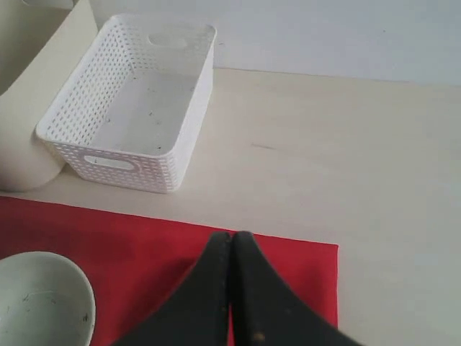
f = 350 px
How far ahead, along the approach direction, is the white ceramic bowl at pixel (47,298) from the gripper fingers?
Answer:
17.3 cm
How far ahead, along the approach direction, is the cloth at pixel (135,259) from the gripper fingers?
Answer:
20.3 cm
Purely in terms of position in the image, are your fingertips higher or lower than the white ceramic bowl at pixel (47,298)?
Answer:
higher
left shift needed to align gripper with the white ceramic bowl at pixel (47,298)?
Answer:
yes
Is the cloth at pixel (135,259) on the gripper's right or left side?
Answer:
left
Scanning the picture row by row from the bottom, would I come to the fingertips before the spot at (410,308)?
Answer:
no
